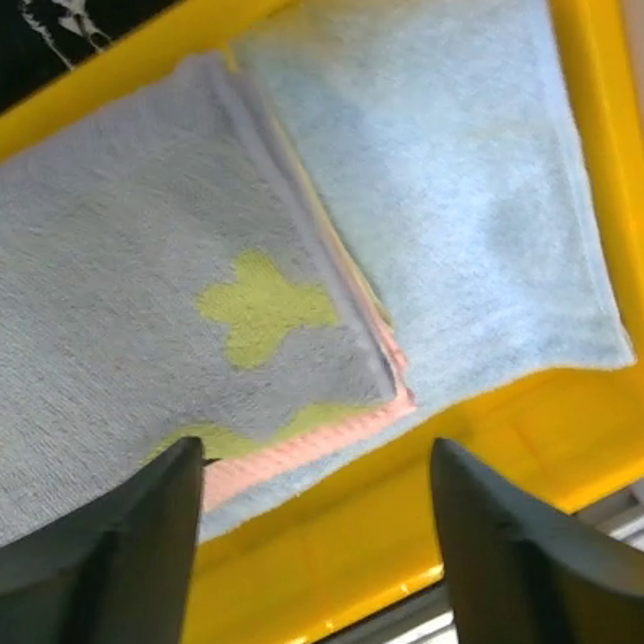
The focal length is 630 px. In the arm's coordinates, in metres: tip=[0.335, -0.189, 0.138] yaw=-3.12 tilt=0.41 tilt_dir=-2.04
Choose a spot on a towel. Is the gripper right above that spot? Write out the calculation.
Towel: at (415, 91)
Spot straight below the gripper: (283, 352)
Offset right in the image ≈ 0.050 m
Offset up in the image ≈ 0.069 m
Image right, in the arm's axes = (cos(yaw), sin(yaw)) = (cos(-3.12), sin(-3.12)) = (-1.000, -0.022)
Image up, in the arm's axes = (-sin(yaw), cos(yaw)) = (0.022, -1.000)
Move = offset right × image right + offset up × image up = 0.050 × (-1.000, -0.022) + 0.069 × (0.022, -1.000) = (-0.048, -0.070) m
Target = tip + move = (0.335, -0.189) + (-0.048, -0.070) = (0.287, -0.259) m
Length of the move = √((-0.048)² + (-0.070)²) = 0.085 m
Lined up (within 0.02 m)? 0.085 ≥ 0.02, so no
